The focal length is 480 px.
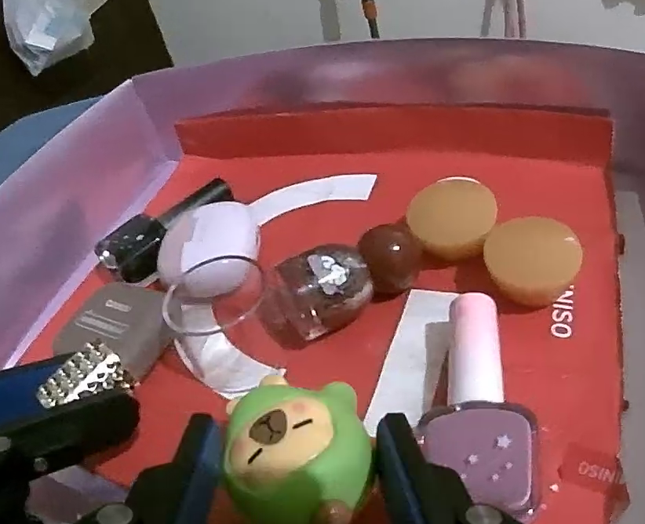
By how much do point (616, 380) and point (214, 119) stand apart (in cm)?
25.0

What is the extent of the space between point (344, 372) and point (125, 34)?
1.39 m

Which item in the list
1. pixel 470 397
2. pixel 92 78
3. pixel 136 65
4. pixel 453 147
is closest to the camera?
pixel 470 397

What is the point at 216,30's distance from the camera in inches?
53.17

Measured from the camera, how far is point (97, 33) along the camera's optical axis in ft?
3.60

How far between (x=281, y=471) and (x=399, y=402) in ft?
0.20

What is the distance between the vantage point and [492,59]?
200mm

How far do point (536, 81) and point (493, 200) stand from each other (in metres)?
0.07

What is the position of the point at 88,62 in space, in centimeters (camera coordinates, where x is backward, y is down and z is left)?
(-107.6, -53.7, 60.0)

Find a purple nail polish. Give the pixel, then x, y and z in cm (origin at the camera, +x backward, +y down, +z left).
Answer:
(479,427), at (-11.5, 4.2, -4.2)

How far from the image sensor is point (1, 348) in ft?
0.68

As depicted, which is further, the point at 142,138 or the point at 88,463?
the point at 142,138

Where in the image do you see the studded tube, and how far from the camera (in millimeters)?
(82, 376), 138 millimeters

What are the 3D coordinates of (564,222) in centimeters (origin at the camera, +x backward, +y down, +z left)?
(-19.1, -1.9, -10.5)

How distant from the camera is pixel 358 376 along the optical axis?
0.16 m

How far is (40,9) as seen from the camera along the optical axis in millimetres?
797

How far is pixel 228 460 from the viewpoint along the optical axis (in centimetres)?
10.7

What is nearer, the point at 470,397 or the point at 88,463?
the point at 470,397

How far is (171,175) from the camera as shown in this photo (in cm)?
29.8
